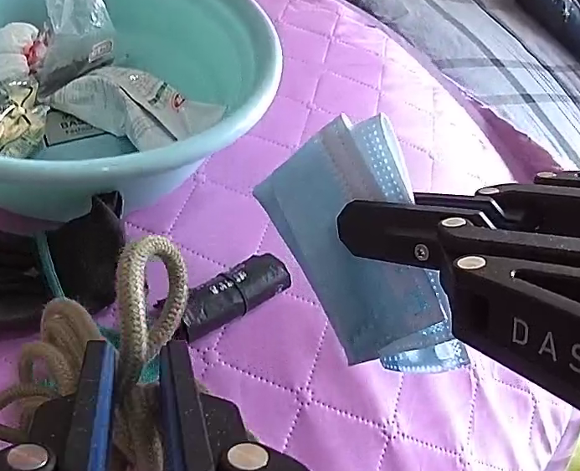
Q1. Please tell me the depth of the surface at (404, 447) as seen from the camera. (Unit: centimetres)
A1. The camera is 29.5 cm from the surface at (404, 447).

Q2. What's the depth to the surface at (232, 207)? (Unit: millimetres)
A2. Somewhere near 359 mm.

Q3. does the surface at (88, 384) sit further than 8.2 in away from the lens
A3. No

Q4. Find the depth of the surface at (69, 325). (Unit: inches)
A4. The depth is 5.5 in.

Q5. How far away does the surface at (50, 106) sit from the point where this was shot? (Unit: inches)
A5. That's 14.0 in.

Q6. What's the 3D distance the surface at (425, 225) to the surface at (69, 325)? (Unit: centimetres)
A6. Looks like 11.0 cm.

